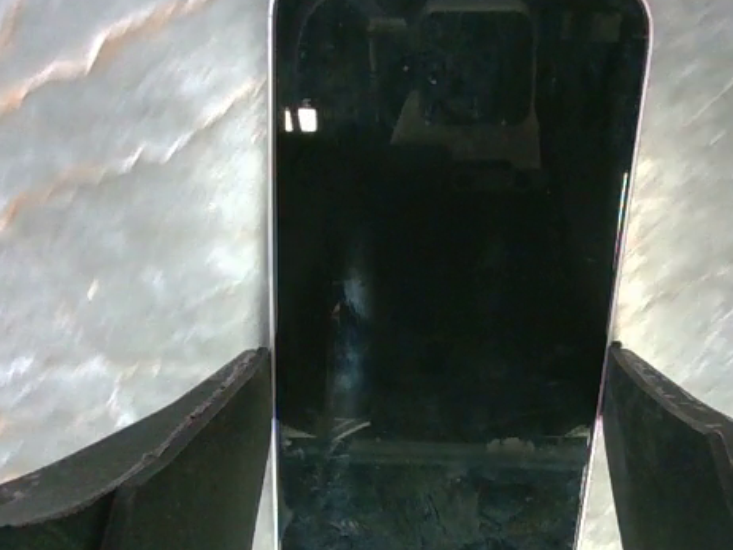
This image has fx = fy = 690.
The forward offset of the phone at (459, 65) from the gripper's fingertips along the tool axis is 4 centimeters.
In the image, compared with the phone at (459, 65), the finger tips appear lower.
